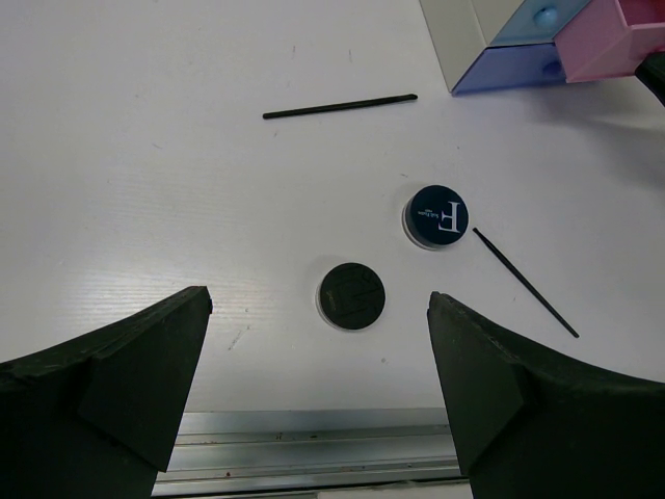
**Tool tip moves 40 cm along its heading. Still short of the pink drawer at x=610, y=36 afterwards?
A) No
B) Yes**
A) No

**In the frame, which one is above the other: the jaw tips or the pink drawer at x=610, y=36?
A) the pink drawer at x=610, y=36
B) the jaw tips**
A) the pink drawer at x=610, y=36

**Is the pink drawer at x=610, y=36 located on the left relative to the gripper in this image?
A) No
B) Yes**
A) No

